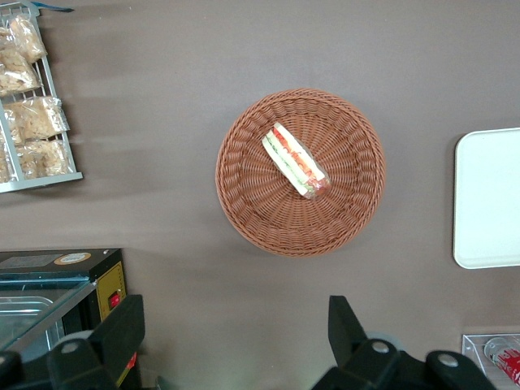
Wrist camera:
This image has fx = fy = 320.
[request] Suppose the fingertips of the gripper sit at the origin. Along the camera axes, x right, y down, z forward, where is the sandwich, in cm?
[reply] (6.4, -11.4, 34.0)
